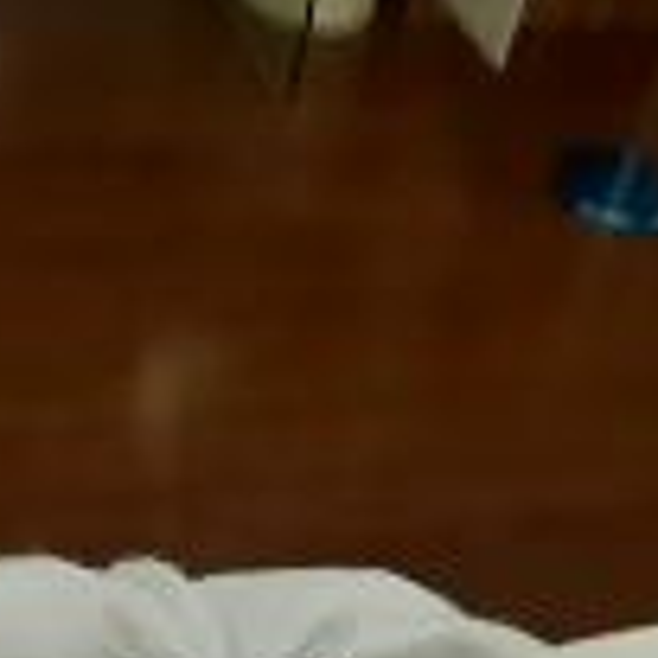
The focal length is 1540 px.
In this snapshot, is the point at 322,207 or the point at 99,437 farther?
the point at 322,207

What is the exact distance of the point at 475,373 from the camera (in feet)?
6.857

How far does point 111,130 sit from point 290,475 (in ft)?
2.448

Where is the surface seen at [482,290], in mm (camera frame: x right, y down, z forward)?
(221, -54, 2243)

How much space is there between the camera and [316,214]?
2.303 metres

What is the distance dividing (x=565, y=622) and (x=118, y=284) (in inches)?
29.76

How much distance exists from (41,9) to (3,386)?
3.046ft

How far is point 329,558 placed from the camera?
5.797ft

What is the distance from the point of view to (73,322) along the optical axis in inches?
78.66

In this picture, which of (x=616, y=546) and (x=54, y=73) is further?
(x=54, y=73)

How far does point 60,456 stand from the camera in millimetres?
1804

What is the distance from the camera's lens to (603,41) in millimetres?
2882

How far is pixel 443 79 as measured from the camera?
2.665 metres

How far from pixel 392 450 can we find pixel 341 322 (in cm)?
25.1

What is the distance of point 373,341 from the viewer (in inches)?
82.65

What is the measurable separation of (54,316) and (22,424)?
8.45 inches

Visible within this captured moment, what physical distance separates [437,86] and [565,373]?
0.710 metres

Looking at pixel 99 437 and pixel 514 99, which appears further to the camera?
pixel 514 99

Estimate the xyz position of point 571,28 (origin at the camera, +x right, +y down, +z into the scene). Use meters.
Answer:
(0.442, -0.546, 2.882)

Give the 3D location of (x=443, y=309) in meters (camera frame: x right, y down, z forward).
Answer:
(0.162, -0.026, 2.189)

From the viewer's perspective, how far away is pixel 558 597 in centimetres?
179.7
